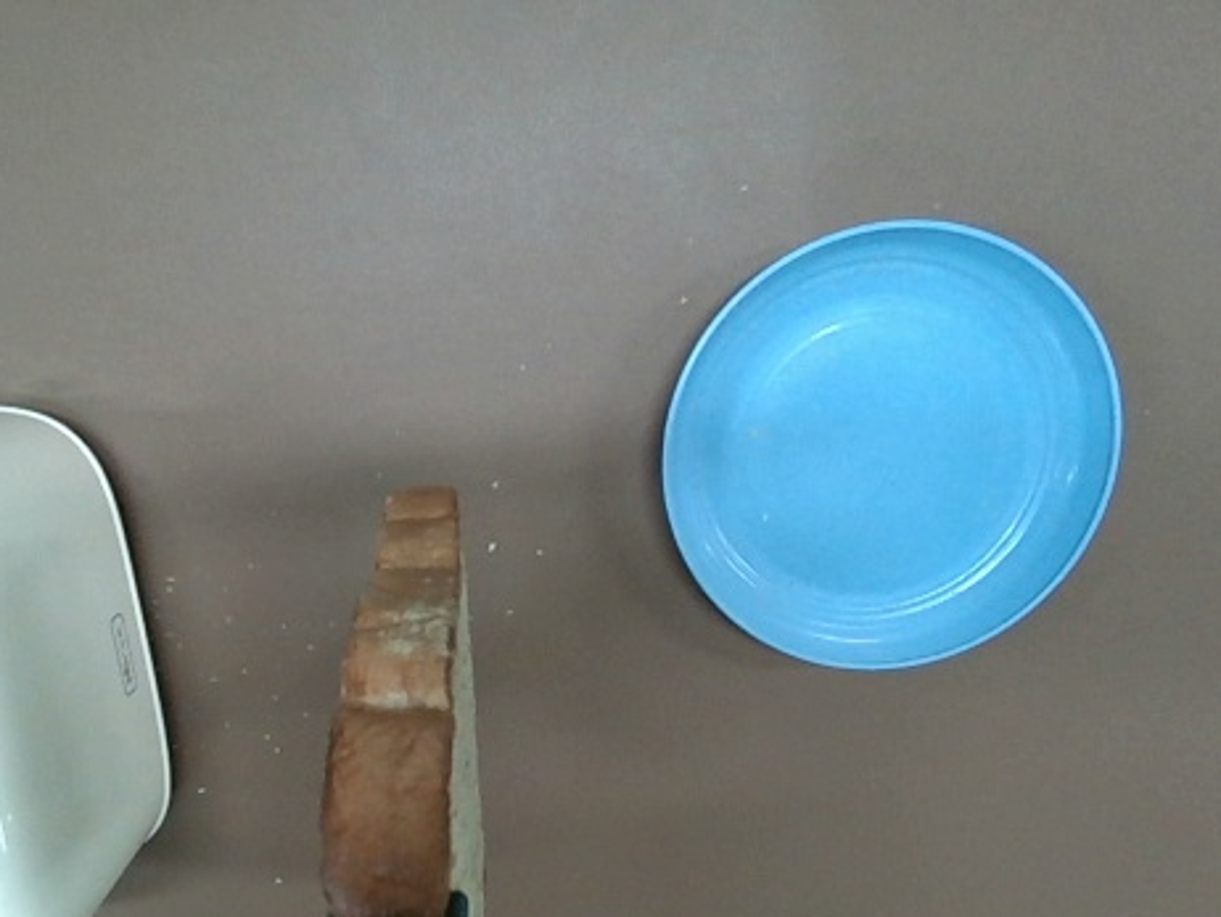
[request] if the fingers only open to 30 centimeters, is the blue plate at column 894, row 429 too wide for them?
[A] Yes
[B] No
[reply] [B]
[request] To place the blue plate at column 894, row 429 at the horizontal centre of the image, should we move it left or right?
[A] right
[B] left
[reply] [B]
